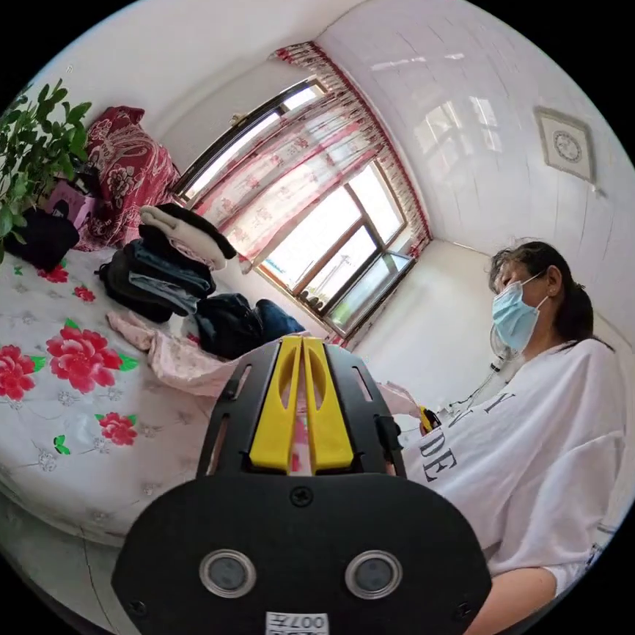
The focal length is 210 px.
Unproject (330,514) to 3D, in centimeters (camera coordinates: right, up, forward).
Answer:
(0.4, -5.0, 3.7)

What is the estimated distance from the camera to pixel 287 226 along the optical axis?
85.99 inches

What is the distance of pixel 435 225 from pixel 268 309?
3.21 meters

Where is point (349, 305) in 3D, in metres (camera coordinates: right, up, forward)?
(0.501, 0.196, 3.240)

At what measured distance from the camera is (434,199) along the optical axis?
2451mm

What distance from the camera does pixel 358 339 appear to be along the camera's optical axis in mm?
3052

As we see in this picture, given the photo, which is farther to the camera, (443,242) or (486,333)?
(443,242)

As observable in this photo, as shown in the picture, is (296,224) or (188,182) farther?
(296,224)

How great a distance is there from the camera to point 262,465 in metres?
0.06

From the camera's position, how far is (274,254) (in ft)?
8.05

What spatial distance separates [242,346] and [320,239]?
2141 mm

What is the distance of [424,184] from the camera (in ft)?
7.73

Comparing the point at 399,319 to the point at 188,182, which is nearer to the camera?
the point at 188,182

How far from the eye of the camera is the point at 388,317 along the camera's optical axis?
3.00 m

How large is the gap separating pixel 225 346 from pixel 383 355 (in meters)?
2.34

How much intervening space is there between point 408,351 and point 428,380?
484mm

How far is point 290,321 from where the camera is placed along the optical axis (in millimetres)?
1184
